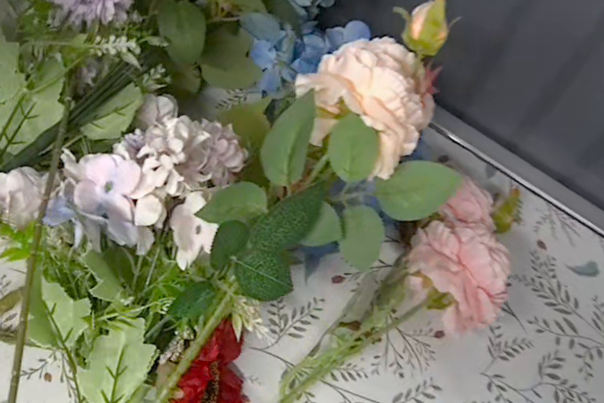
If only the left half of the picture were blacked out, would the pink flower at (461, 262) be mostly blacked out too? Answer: no
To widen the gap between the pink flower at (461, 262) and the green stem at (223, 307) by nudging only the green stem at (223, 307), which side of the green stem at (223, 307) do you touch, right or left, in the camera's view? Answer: right
